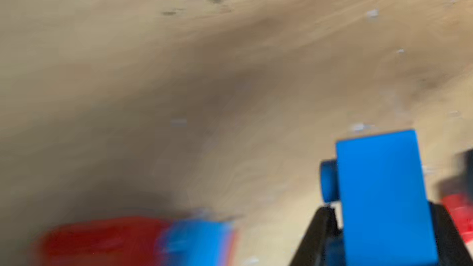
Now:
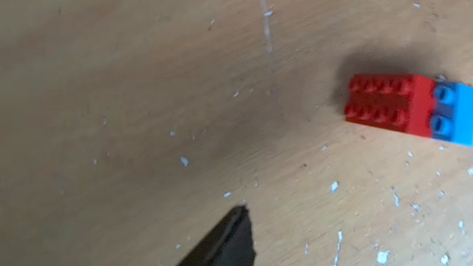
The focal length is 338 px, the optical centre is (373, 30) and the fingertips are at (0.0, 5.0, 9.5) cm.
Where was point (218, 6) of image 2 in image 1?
out of view
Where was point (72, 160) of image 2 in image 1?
out of view
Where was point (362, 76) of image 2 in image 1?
[67, 229]
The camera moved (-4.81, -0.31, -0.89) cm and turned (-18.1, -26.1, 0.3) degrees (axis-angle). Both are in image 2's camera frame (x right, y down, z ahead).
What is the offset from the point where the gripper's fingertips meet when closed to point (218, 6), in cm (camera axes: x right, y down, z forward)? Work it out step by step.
Match in image 1: out of view, so can't triangulate
Depth by eye ≈ 26.4 cm
Right of the camera ≈ -12.2 cm
Down from the camera ≈ -1.7 cm
From the fingertips = (right, down, depth) − fingertips = (-12.2, -1.7, 26.4) − (0.0, 5.0, 9.5) = (-12.2, -6.7, 16.9) cm
Between the fingers? no
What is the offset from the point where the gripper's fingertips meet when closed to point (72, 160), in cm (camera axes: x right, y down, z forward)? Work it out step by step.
Match in image 1: out of view, so can't triangulate
Depth by eye ≈ 23.9 cm
Right of the camera ≈ -21.4 cm
Down from the camera ≈ 8.6 cm
From the fingertips = (right, down, depth) − fingertips = (-21.4, 8.6, 23.9) − (0.0, 5.0, 9.5) = (-21.4, 3.6, 14.4) cm
Between the fingers? no
